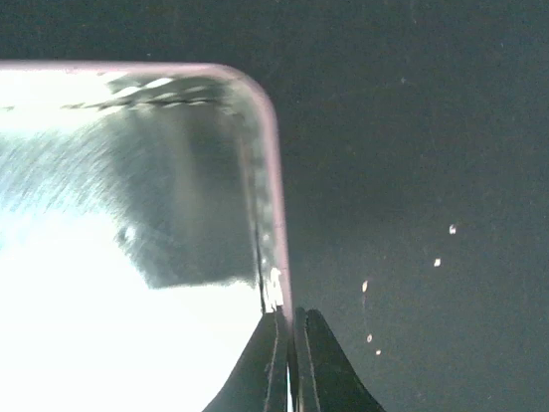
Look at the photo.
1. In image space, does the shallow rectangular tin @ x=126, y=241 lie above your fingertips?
Yes
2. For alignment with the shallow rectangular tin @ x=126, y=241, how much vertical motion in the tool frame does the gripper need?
0.6 centimetres up
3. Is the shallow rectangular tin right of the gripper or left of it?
Left
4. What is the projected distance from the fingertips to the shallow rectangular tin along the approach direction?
3.2 centimetres
